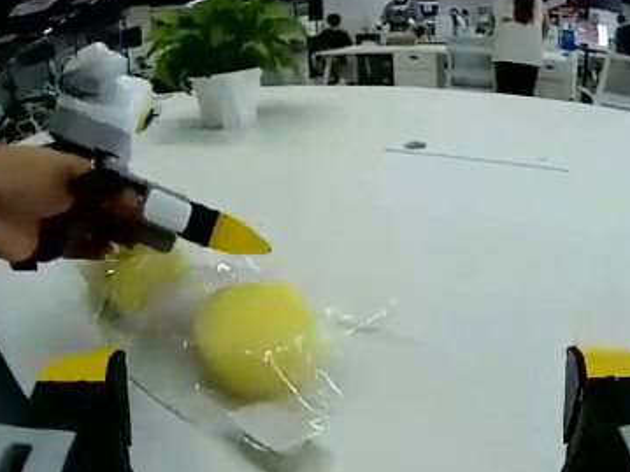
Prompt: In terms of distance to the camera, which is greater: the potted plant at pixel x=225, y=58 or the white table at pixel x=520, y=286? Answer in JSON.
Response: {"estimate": "potted plant"}

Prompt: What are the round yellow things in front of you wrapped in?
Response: The round yellow things are in clear plastic wrapping.

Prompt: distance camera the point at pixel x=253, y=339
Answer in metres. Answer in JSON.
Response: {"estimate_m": 0.210}

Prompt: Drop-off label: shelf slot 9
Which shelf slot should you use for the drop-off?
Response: Slot 9

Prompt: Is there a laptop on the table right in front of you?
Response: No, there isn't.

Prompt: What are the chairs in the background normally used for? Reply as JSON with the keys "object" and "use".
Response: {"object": "chair", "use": "sitting on"}

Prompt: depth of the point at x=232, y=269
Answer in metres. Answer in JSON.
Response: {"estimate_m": 0.338}

